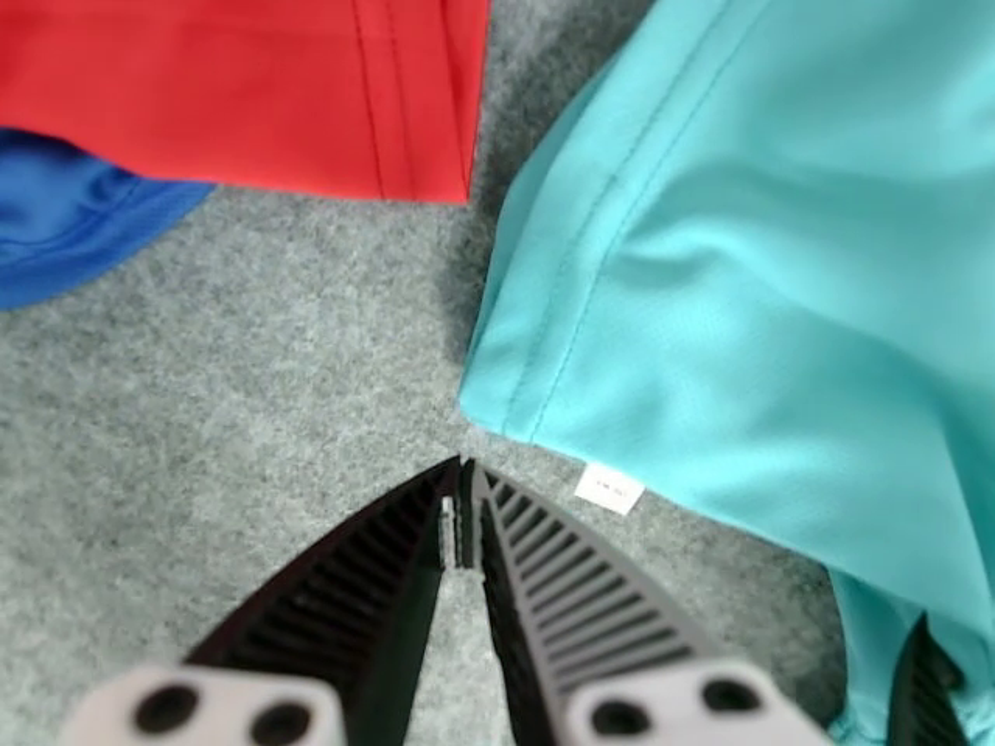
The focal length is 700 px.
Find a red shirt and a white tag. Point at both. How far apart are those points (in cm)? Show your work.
Red shirt: pixel (266, 87), depth ≈ 14.6 cm
White tag: pixel (607, 491), depth ≈ 18.4 cm
Gap across the image ≈ 11.8 cm
Depth gap = 18.4 - 14.6 = 3.8 cm
Distance = sqrt(gap across the image^2 + depth gap^2) = sqrt(11.8^2 + 3.8^2) = 12.4 cm
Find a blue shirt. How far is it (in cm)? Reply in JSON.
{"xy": [62, 218], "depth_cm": 15.1}
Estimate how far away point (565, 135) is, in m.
0.154
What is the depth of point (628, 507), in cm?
18.6
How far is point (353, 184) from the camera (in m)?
0.154
